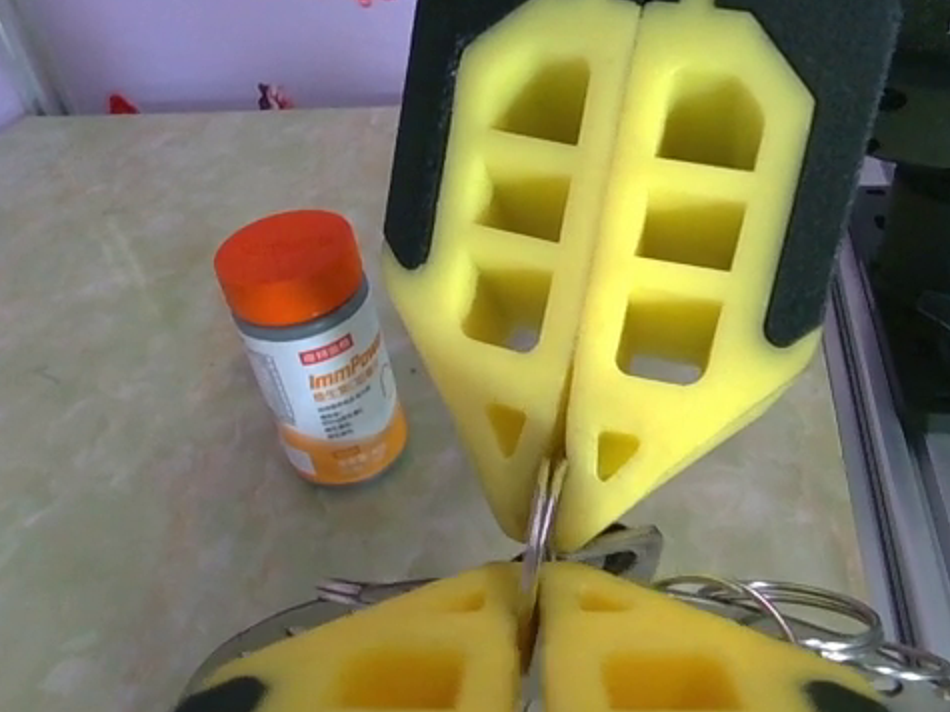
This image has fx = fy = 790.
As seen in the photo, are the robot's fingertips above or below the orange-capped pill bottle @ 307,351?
below
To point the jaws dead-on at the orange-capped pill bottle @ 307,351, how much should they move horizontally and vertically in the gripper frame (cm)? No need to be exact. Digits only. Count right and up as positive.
(-8, -8)
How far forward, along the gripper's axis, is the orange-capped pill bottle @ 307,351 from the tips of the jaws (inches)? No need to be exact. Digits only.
7
